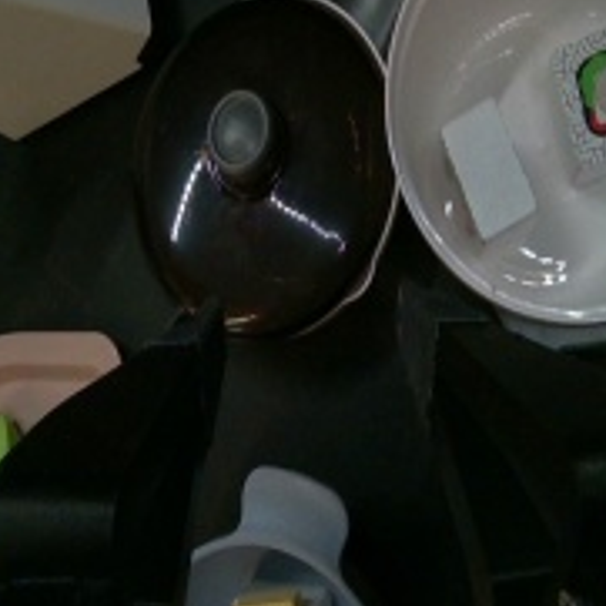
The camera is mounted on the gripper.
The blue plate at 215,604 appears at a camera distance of 9 inches.
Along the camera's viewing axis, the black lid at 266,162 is 8 inches out.
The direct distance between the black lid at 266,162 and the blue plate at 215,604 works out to 6 inches.
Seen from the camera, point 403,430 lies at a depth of 9 inches.
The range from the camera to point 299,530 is 7 inches.
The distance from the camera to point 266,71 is 9 inches.
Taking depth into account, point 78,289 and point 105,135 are 3 inches apart.
